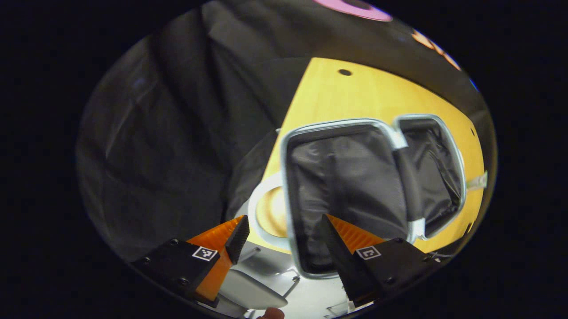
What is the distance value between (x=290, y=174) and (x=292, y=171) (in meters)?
0.013

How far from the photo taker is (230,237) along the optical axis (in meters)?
0.090

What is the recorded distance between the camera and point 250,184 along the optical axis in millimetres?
1016

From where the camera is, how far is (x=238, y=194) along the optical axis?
929mm

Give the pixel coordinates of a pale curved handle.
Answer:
(259, 212)

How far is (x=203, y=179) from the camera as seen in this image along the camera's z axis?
2.068 feet

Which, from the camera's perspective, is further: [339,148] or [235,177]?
[235,177]

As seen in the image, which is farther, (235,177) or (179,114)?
(235,177)

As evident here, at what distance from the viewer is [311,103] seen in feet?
1.110

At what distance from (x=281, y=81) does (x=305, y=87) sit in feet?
1.196

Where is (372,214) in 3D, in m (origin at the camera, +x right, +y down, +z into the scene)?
(0.143, 0.097, 0.181)

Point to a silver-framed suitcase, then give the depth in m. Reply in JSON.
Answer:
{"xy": [355, 177], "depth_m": 0.212}

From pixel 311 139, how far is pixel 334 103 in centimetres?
17.6

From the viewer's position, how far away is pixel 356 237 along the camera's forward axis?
0.280 ft

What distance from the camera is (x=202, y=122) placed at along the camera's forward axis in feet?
1.758

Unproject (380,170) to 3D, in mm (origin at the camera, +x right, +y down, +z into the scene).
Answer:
(168, 17, 204)

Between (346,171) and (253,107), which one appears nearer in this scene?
(346,171)

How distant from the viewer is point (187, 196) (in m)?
0.547

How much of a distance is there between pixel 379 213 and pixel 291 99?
812mm

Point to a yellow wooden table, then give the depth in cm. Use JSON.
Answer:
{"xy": [355, 95], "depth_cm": 33.4}
